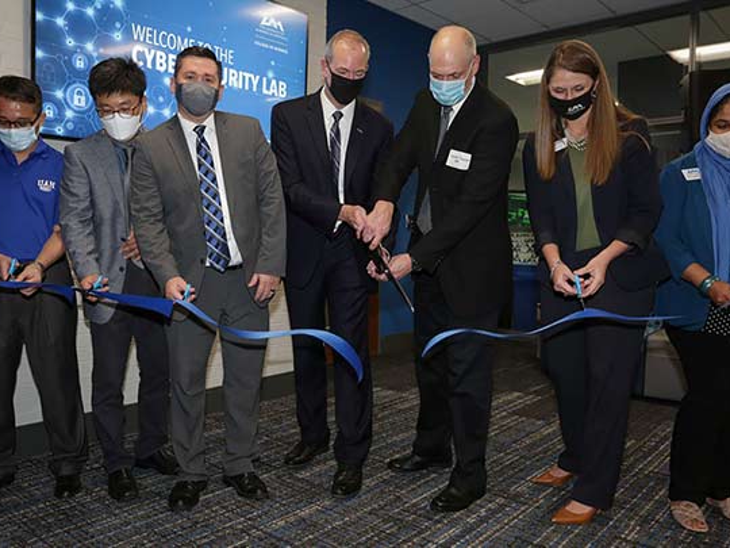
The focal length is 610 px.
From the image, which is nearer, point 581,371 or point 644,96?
point 581,371

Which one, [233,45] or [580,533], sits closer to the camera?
[580,533]

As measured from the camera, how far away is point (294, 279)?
8.11 ft

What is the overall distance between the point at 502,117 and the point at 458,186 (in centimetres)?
29

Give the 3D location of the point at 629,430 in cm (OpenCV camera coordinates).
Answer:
(150, 89, 349)

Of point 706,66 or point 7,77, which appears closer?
point 7,77

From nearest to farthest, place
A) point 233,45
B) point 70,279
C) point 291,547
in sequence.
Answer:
point 291,547, point 70,279, point 233,45

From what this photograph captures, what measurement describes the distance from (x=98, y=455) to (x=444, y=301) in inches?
70.6

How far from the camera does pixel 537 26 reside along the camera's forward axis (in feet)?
20.6

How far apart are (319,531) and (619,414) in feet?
3.66

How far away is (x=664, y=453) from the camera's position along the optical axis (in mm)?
3079

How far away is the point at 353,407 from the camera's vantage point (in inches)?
95.0

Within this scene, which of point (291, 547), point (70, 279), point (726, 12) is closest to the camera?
point (291, 547)

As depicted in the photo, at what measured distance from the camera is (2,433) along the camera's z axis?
2.40 m

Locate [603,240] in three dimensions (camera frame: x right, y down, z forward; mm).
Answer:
(818, -116, 2101)

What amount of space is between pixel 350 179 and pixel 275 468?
1.32 m

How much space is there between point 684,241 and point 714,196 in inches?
7.1

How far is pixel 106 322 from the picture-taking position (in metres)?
2.39

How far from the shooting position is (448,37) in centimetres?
211

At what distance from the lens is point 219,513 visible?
2.24 metres

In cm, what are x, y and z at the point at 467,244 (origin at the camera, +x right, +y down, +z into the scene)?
(37, -11, 222)

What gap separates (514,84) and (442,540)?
6.13 m

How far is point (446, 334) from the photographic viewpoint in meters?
2.09
